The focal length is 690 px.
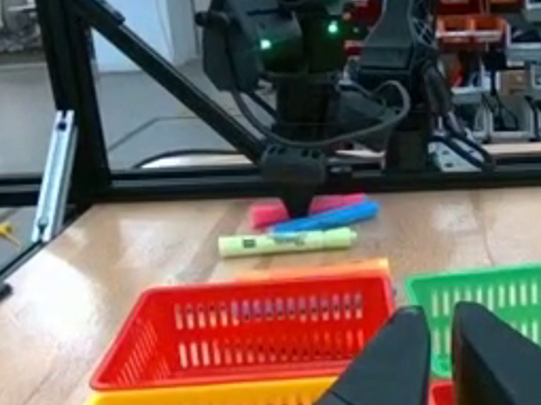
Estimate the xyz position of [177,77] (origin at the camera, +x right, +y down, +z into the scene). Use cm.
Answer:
(-9.5, -13.1, 75.2)

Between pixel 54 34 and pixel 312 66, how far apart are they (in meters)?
0.29

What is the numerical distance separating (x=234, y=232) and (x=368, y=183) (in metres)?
0.16

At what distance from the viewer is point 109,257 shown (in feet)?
2.18

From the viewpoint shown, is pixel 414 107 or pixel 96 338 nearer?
pixel 96 338

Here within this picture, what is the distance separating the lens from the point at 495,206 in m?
0.68

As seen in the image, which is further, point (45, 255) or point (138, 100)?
point (138, 100)

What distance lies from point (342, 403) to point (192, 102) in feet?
2.29

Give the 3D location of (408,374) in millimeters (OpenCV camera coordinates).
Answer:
(16, 19, 77)

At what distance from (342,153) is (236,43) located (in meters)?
0.31

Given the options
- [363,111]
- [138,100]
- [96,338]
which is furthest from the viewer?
[138,100]

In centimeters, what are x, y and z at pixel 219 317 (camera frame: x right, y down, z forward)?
(-3.1, 7.2, 44.3)

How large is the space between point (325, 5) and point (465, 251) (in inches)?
9.42

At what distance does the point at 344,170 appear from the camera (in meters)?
0.77

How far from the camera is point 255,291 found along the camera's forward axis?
17.26 inches

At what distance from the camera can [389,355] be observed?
0.269 ft

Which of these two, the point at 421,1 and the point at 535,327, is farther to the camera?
the point at 421,1

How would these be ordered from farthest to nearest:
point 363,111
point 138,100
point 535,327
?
point 138,100
point 363,111
point 535,327

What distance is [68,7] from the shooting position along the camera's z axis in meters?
0.73

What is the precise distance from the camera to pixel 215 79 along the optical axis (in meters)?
0.58

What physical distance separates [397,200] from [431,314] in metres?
0.32

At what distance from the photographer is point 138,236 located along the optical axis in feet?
2.31

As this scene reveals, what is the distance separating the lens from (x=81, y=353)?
0.50m
